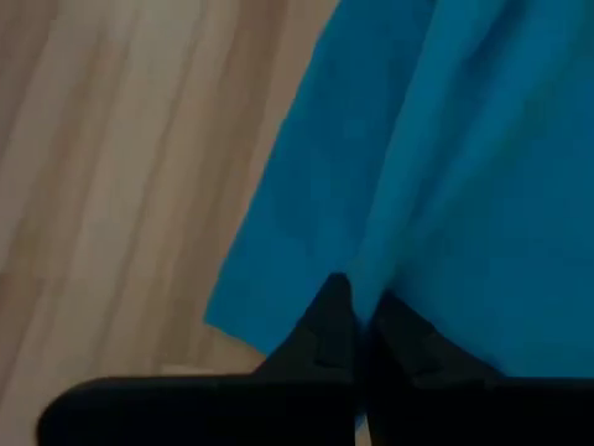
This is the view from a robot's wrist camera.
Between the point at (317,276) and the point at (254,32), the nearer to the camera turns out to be the point at (317,276).
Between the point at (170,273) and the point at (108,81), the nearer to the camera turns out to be the point at (170,273).
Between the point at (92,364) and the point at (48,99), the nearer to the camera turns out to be the point at (92,364).
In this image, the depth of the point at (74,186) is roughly 22.5 cm.
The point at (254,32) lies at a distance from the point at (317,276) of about 15.1 cm.
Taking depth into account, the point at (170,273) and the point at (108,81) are 12.5 cm apart.
